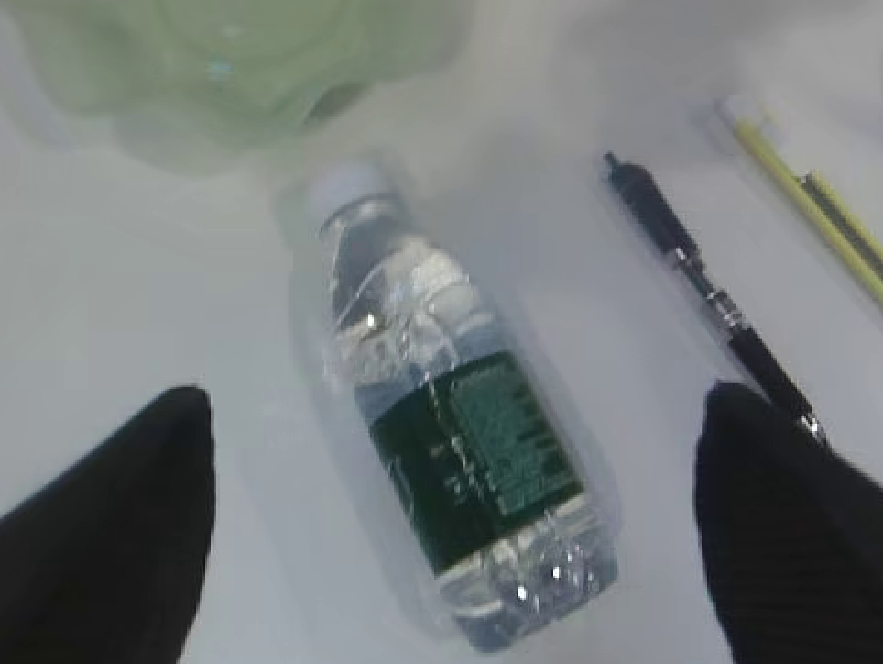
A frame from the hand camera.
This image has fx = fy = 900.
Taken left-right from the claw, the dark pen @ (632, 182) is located 8 cm right.
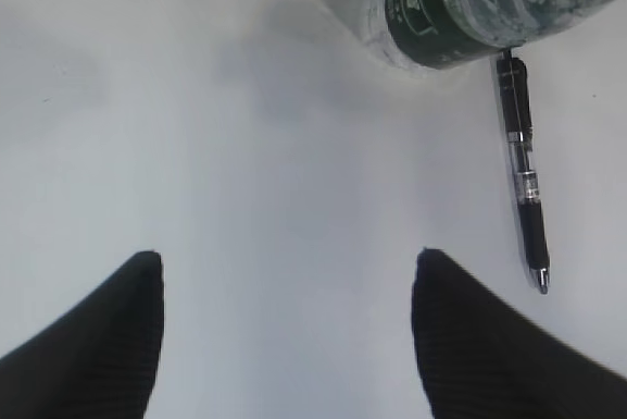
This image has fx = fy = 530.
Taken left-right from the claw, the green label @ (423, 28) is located 6 cm right.
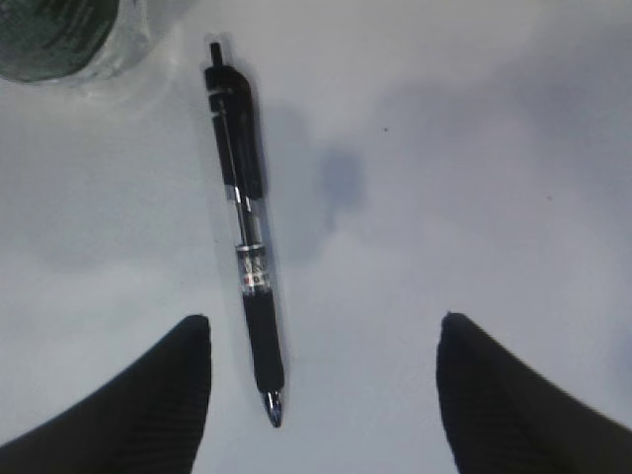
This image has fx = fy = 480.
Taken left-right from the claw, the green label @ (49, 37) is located 7 cm left.
